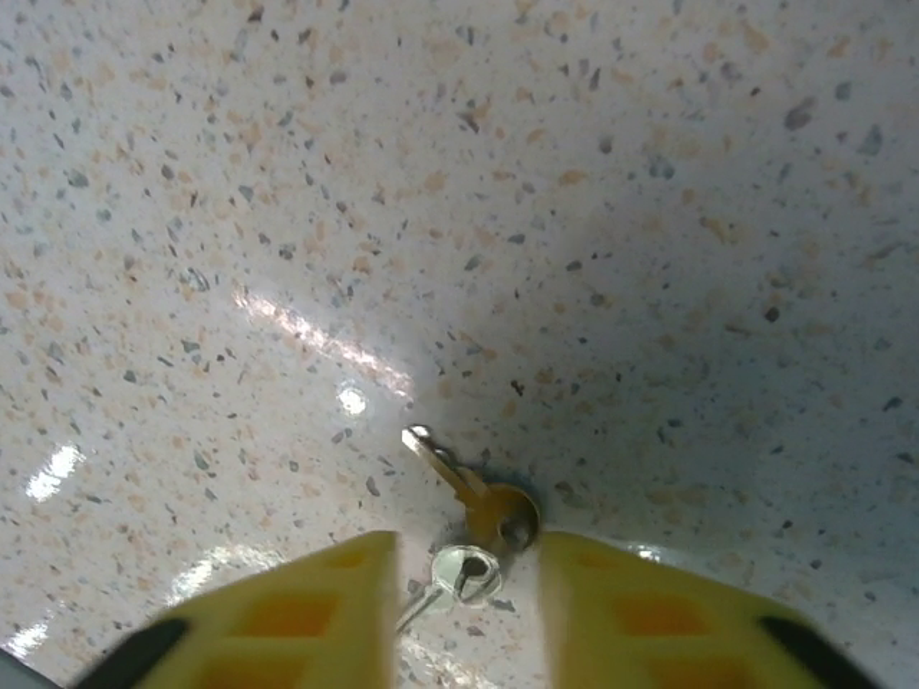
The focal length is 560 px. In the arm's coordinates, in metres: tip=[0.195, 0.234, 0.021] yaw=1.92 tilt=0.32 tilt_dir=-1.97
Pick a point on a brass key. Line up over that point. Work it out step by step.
Brass key: at (471, 484)
Where the gripper would land: (482, 527)
Offset right in the image ≈ -0.003 m
Offset up in the image ≈ 0.007 m
Image right, in the arm's axes = (cos(yaw), sin(yaw)) = (cos(1.92), sin(1.92)) = (-0.342, 0.940)
Image up, in the arm's axes = (-sin(yaw), cos(yaw)) = (-0.940, -0.342)
Move = offset right × image right + offset up × image up = -0.003 × (-0.342, 0.940) + 0.007 × (-0.940, -0.342) = (-0.006, -0.005) m
Goal = tip + move = (0.195, 0.234) + (-0.006, -0.005) = (0.189, 0.229) m
Length of the move = √((-0.006)² + (-0.005)²) = 0.008 m
Already lined up (within 0.02 m)? 0.008 < 0.02, so yes
